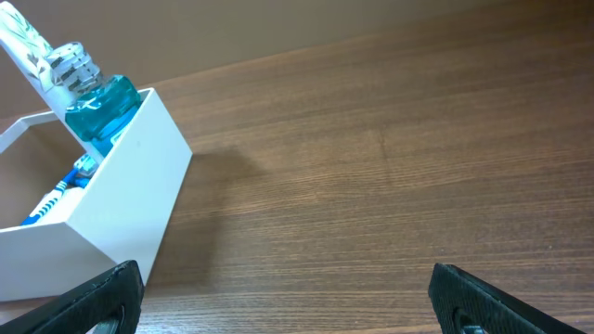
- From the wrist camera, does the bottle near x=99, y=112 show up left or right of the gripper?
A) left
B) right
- A)
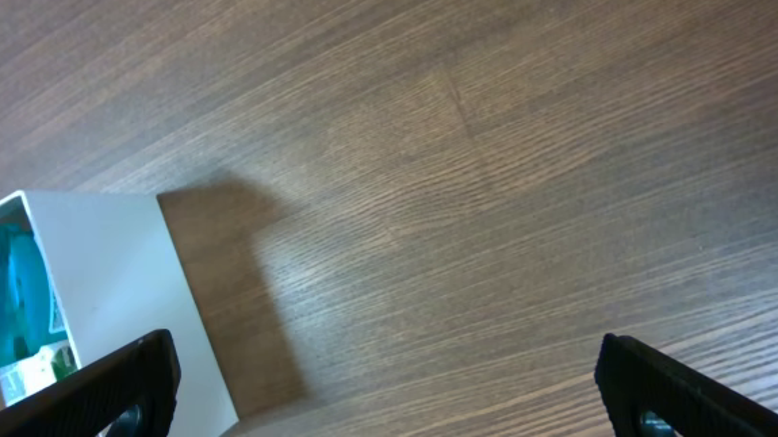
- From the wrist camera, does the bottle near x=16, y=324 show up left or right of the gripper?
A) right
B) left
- B)
